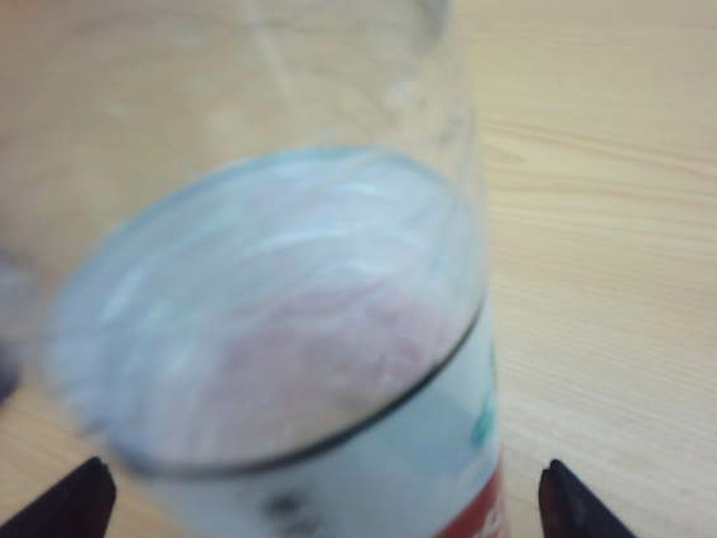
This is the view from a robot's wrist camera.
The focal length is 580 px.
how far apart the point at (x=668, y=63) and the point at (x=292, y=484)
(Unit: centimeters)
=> 38.4
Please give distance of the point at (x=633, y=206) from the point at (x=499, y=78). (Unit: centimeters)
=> 15.6
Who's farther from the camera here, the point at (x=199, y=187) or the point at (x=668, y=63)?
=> point at (x=668, y=63)
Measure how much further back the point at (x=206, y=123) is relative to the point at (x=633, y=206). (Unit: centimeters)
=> 7.4
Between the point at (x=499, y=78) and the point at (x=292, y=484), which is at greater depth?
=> point at (x=499, y=78)
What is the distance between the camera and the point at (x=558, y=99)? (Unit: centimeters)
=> 35.2
